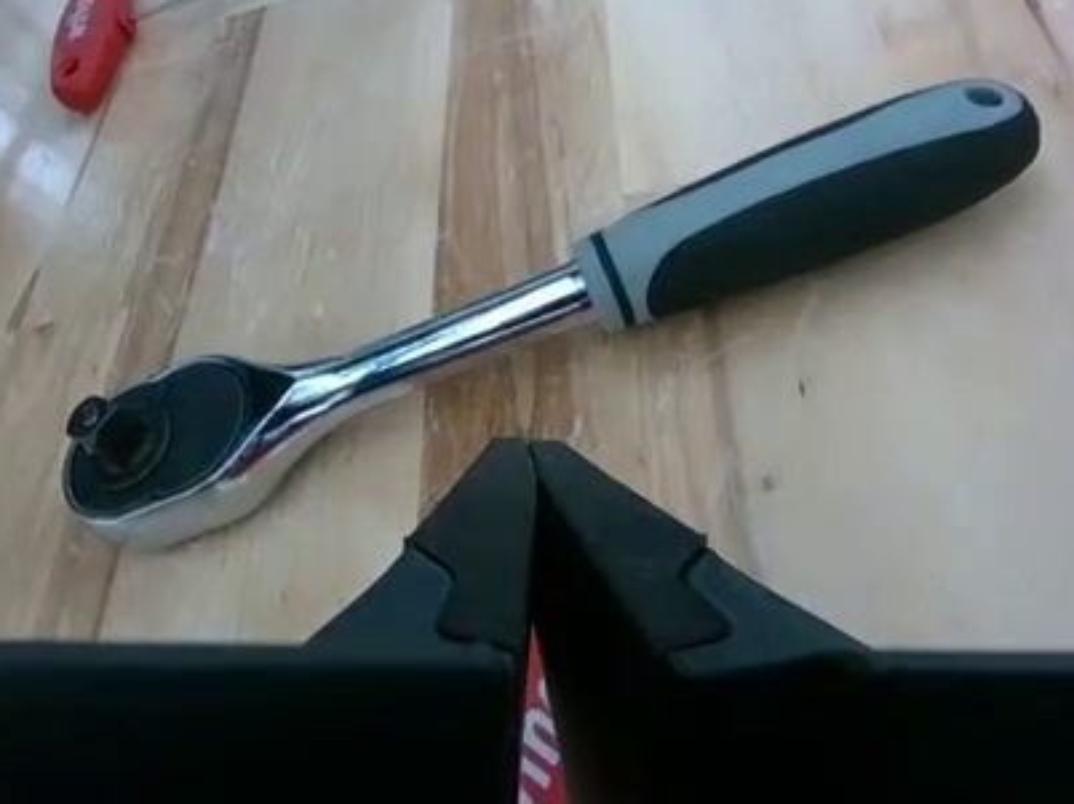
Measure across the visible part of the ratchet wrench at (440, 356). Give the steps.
Real size ≈ 19.3 cm
Endpoints: (64, 497), (1037, 133)
Size in the image = √((1037 - 64)² + (497 - 133)²) = 1039 px
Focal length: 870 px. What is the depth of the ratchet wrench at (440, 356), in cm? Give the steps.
Distance from the camera = focal length · real size / size in the image = 870 · 19.3 / 1039 = 16.2 cm
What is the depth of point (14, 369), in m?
0.234
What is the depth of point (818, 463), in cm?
14.5
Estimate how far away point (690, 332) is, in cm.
16.8
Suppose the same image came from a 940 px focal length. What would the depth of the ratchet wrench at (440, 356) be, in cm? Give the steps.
Distance from the camera = focal length · real size / size in the image = 940 · 19.3 / 1039 = 17.5 cm
